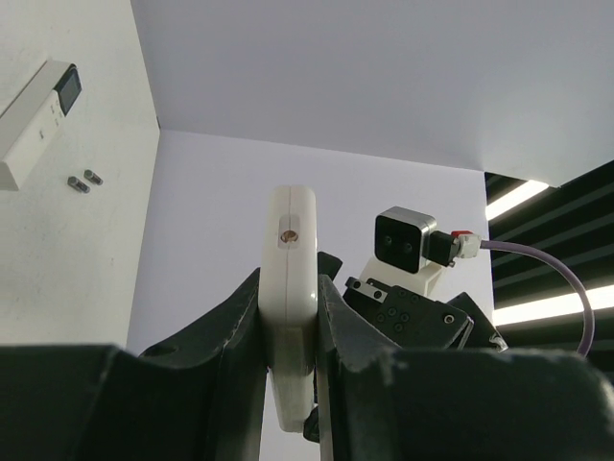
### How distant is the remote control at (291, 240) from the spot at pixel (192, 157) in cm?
88.9 centimeters

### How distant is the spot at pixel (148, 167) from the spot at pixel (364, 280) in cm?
66.3 centimeters

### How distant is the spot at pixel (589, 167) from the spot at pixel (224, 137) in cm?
100.0 centimeters

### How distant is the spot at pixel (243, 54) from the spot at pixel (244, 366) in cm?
75.5 centimeters

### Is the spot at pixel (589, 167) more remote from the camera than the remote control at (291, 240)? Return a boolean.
true

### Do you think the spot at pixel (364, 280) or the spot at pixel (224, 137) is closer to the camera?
the spot at pixel (364, 280)

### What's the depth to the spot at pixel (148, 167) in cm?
81.1 centimeters

